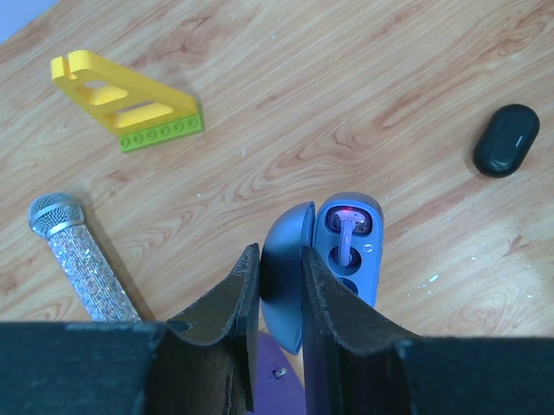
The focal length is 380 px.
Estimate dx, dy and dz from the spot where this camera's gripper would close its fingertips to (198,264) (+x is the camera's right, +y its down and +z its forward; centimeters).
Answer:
(-8.2, 3.9, 23.6)

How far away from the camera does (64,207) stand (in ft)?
1.263

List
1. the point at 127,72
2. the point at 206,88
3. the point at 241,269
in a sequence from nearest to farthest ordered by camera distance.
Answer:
the point at 241,269
the point at 127,72
the point at 206,88

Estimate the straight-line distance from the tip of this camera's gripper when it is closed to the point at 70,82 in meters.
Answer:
0.244

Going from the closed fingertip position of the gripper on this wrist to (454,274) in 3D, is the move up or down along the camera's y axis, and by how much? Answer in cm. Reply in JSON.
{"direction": "down", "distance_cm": 4.1}

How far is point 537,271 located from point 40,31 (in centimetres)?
60.2

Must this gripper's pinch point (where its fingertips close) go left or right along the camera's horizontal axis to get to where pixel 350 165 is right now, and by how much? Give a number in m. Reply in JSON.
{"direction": "right", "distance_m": 0.068}

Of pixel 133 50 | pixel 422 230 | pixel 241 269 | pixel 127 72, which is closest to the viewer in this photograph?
pixel 241 269

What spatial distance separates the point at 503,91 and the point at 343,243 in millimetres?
290

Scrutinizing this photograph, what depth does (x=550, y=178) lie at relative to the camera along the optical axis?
31.8 centimetres

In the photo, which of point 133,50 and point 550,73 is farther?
point 133,50

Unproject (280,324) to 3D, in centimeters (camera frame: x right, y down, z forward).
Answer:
(0.2, 4.4, 13.9)

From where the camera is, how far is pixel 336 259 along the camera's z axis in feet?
0.485

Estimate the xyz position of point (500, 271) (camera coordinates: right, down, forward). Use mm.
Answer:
(196, 56, 320)

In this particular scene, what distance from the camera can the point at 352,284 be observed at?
149 mm

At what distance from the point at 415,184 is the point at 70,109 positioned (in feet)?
1.292

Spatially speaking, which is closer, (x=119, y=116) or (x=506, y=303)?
(x=506, y=303)

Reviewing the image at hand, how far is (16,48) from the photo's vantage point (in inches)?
18.50

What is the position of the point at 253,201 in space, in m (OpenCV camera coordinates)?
(-0.024, -0.006, 0.379)

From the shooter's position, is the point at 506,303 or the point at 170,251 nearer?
the point at 506,303

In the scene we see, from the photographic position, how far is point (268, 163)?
0.379m

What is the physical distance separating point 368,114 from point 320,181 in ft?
0.262

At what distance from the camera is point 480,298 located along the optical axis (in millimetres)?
321

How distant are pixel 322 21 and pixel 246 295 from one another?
14.26 inches

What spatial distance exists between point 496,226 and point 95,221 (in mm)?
406

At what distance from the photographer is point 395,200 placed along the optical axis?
1.139 feet

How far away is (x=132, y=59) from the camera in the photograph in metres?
0.430
